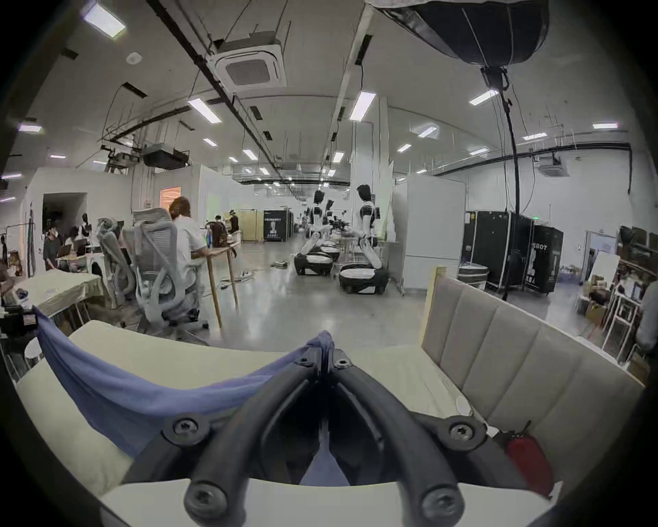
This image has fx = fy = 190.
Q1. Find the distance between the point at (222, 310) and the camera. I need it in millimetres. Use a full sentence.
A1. The depth of the point at (222, 310) is 2010mm.

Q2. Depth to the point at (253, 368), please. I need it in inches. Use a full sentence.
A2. The point at (253, 368) appears at a camera distance of 25.0in.

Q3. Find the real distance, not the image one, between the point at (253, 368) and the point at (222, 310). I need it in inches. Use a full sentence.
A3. Measured point to point, the point at (253, 368) and the point at (222, 310) are 66.0in apart.

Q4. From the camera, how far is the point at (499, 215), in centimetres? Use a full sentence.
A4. The point at (499, 215) is at a depth of 265.6cm.

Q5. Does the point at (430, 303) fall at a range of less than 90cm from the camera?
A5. yep

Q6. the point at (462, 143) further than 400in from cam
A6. nope

